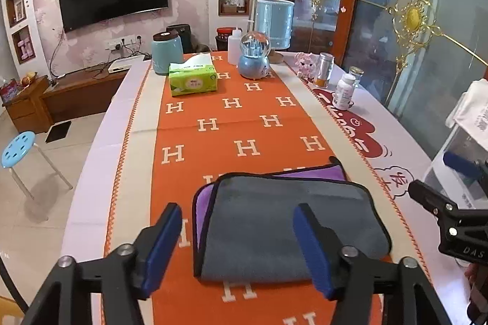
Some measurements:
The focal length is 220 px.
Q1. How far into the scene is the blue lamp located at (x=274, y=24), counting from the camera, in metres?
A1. 0.678 metres

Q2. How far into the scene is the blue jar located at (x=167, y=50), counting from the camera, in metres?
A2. 0.643 metres

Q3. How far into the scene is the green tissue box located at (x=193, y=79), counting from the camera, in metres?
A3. 0.573 metres

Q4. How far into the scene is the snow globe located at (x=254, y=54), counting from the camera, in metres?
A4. 0.643 metres

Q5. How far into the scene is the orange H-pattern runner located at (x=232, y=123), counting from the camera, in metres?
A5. 0.511 metres

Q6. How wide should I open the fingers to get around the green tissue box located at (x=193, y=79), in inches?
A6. 5.2 inches

